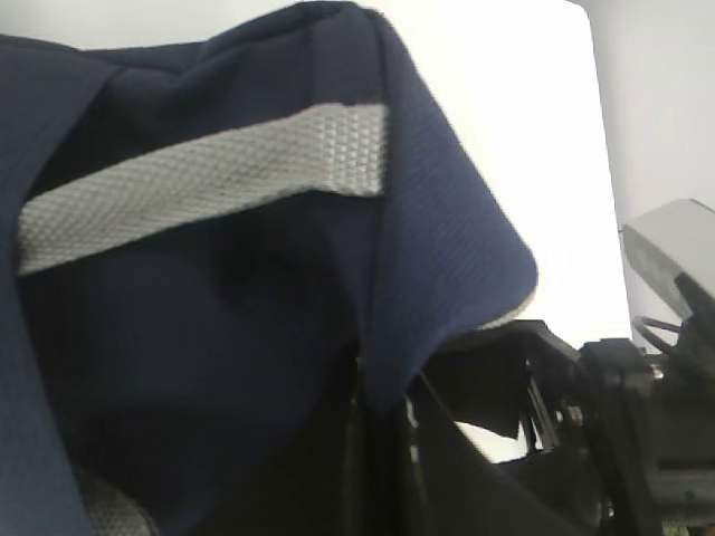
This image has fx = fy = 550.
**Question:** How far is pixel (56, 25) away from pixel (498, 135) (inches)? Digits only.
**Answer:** 15.9

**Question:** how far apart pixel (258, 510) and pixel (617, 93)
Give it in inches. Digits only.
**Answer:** 32.1

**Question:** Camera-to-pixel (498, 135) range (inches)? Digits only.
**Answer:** 22.0

